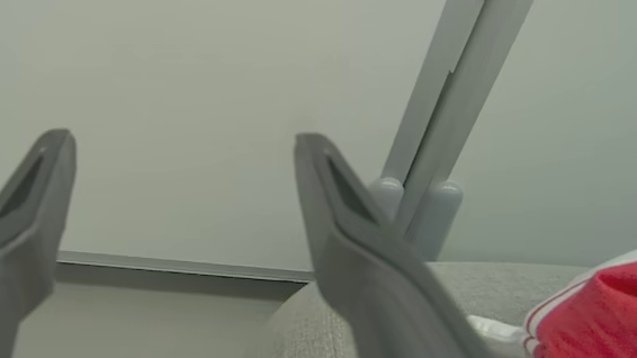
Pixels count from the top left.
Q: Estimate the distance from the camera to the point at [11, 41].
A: roughly 0.478 metres
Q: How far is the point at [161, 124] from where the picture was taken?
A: roughly 0.573 metres
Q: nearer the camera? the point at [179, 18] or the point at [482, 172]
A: the point at [179, 18]
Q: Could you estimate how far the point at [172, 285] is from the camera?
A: roughly 0.763 metres
